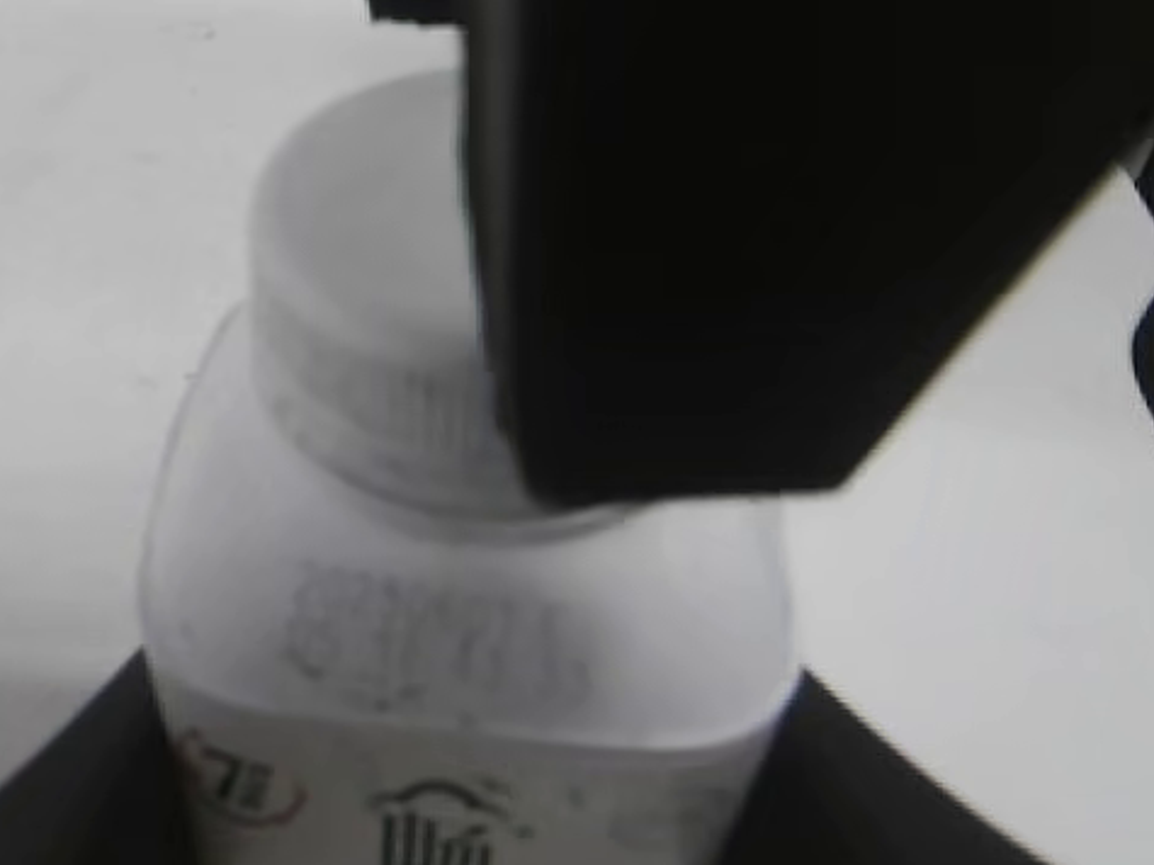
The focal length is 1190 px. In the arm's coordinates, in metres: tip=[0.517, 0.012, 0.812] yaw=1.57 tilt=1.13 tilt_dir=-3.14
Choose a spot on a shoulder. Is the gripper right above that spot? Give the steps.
Shoulder: pixel (436, 642)
Spot straight below the gripper: (457, 724)
Gap right in the picture ≈ -0.002 m
Gap up in the picture ≈ -0.012 m (measured in the arm's xy plane; from this camera angle, the point appears above the landing spot)
Picture right, in the arm's axes = (cos(yaw), sin(yaw)) = (cos(1.57), sin(1.57)) = (0.001, 1.000)
Picture up, in the arm's axes = (-sin(yaw), cos(yaw)) = (-1.000, 0.001)
Move = gap right × picture right + gap up × picture up = -0.002 × (0.001, 1.000) + (-0.012) × (-1.000, 0.001) = (0.012, -0.002) m
Target = tip + move = (0.517, 0.012) + (0.012, -0.002) = (0.529, 0.010) m
Distance to move = √(0.012² + (-0.002)²) = 0.012 m
Lined up (within 0.02 m)? 0.012 < 0.02, so yes
